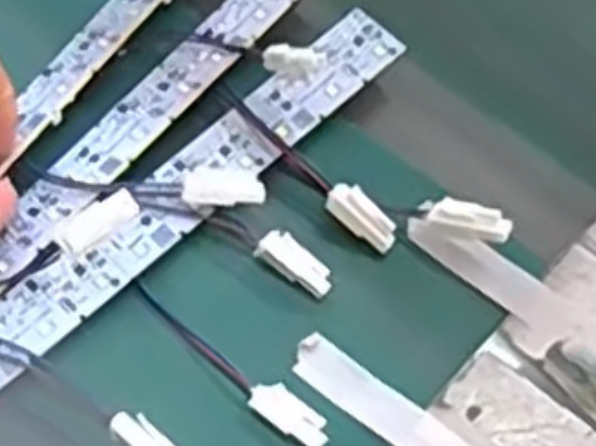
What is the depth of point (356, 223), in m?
0.375
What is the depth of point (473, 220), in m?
0.365
